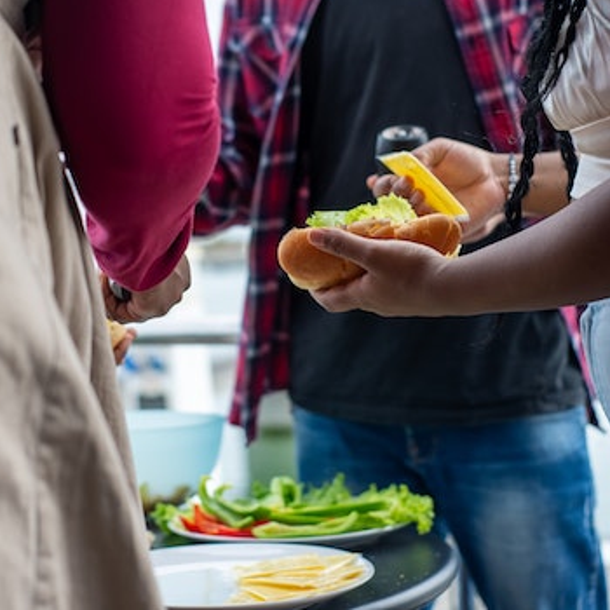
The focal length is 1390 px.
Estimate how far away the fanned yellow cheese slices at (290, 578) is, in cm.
153.1
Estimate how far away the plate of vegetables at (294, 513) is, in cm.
186.8
